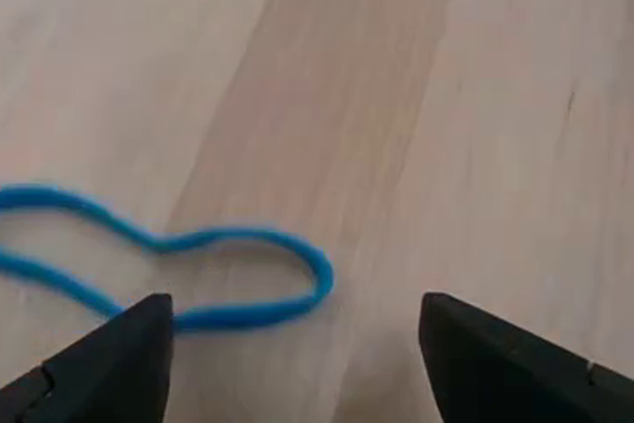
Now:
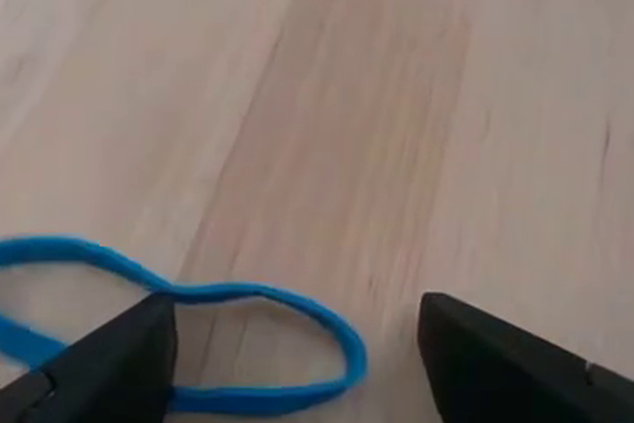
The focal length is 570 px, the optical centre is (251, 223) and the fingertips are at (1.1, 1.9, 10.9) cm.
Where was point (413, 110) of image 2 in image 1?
[391, 71]
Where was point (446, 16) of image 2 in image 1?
out of view
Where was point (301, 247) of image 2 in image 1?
[284, 190]
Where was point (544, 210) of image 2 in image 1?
[507, 164]
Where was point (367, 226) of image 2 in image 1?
[345, 172]
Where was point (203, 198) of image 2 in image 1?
[193, 151]
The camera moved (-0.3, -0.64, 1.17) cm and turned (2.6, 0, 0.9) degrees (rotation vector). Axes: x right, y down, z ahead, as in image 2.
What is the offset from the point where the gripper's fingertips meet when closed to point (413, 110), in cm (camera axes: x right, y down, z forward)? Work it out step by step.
Match in image 1: (391, 71)
Lens distortion: small
Corrected for the turn = (391, 71) rotated by (-2.6, 0, -0.9) degrees = (387, 96)
Shift in x = 387 - 413 = -26 px
Pixels from centre = 387 - 251 = 136 px
Depth = (focal length * move right - pixels from centre * move ahead) / shift = (570 * (-0.3) - 136 * 1.17) / (-26) = (-171 - 159.12) / (-26) = -330.12 / (-26) = 12.7 cm
Right of the camera = (x - centre x) * depth / focal length = (413 - 251) * 12.7 / 570 = 3.6 cm
Down from the camera = (y - centre y) * depth / focal length = (110 - 223) * 12.7 / 570 = -2.5 cm
From the fingertips = (right, down, depth) - fingertips = (3.6, -2.5, 12.7) - (1.1, 1.9, 10.9) = (2.5, -4.4, 1.8) cm
Between the fingers? no
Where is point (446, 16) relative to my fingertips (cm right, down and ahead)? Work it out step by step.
Match in image 1: out of view, so can't triangulate
Estimated depth ≈ 14.7 cm
Right of the camera = (x - centre x) * depth / focal length = (446 - 251) * 14.7 / 570 = 5.0 cm
Down from the camera = (y - centre y) * depth / focal length = (16 - 223) * 14.7 / 570 = -5.3 cm
From the fingertips = (right, down, depth) - fingertips = (5.0, -5.3, 14.7) - (1.1, 1.9, 10.9) = (3.9, -7.2, 3.8) cm
Between the fingers? no
